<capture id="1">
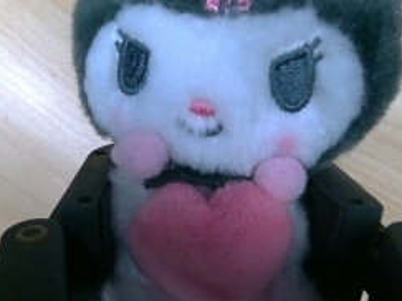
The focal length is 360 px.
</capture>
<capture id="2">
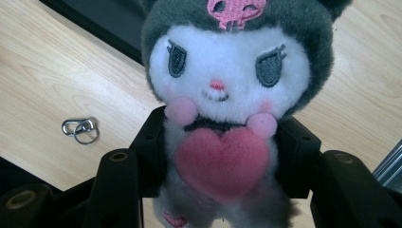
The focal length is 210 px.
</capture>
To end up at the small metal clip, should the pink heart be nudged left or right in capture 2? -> left
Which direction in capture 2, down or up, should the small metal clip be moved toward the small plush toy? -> up
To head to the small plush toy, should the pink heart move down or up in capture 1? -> up
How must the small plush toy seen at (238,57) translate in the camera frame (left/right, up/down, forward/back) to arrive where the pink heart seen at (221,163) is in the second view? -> 0.5 cm to the left / 3.6 cm down / 0.4 cm forward
